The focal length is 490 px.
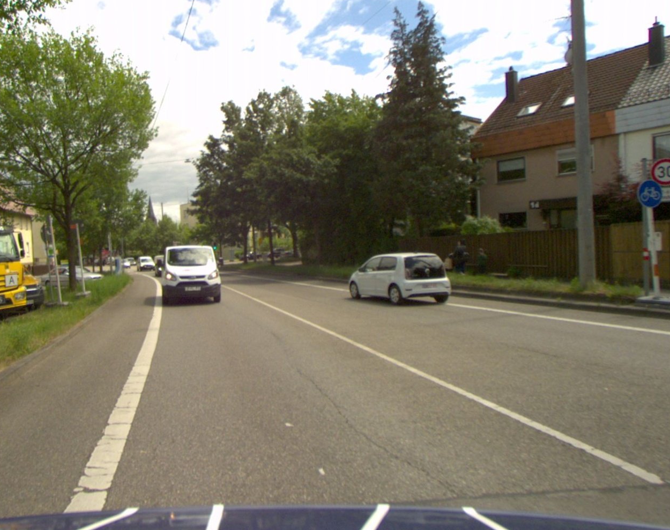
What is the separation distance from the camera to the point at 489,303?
15.8m

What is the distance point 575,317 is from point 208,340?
859cm

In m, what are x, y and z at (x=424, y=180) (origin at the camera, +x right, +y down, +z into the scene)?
(4.62, -4.77, 29.49)

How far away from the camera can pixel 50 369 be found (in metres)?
6.77

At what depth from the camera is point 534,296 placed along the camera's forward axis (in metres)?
14.9

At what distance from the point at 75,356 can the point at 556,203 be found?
2227cm

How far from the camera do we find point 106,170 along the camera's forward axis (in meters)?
18.1

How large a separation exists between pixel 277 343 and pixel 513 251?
540 inches

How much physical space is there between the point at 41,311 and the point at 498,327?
515 inches

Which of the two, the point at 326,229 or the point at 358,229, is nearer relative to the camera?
the point at 358,229

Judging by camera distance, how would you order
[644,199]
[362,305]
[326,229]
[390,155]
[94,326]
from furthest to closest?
[326,229] → [390,155] → [362,305] → [644,199] → [94,326]

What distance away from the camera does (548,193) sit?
26067 millimetres

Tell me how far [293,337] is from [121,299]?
11.5 m

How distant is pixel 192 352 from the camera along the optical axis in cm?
823

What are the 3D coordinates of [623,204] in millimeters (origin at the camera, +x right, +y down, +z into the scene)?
(10583, -2324, 21983)

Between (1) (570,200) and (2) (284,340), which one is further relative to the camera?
(1) (570,200)

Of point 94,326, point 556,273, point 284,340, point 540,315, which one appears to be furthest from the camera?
point 556,273

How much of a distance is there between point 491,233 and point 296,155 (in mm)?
11291

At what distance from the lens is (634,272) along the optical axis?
1619 cm

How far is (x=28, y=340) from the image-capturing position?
8.35 m

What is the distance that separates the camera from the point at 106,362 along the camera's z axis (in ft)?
24.0

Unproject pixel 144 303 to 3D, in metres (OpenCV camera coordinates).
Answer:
(-6.91, 1.42, 16.56)

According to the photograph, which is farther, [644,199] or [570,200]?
[570,200]
